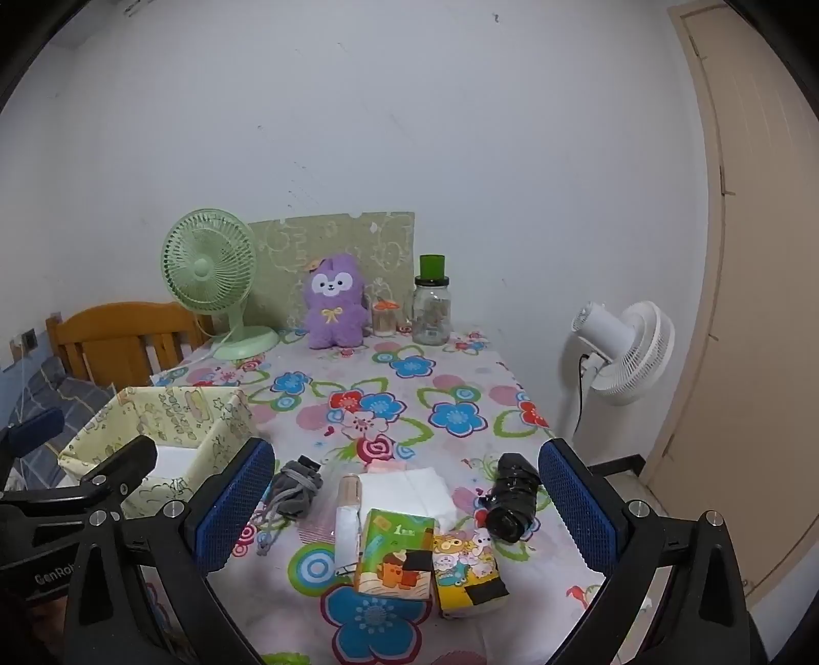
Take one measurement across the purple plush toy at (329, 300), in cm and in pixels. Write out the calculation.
True size: about 12.5 cm
Opposite edges: (305, 302), (361, 299)
Size in pixels = sqrt((361 - 305)^2 + (302 - 299)^2) = 56 px
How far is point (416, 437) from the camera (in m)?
0.389
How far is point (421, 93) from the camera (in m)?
0.575
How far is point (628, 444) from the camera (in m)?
1.052
